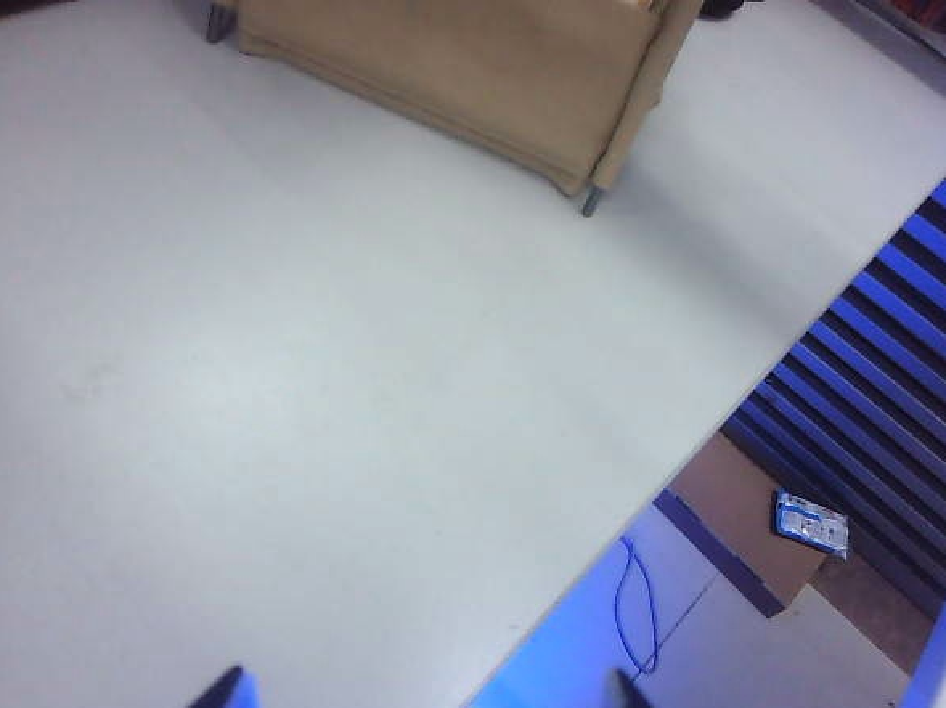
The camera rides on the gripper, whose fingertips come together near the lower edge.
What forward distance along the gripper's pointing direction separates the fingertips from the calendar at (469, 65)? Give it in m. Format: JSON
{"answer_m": 0.272}

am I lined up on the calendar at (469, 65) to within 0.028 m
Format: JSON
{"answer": false}

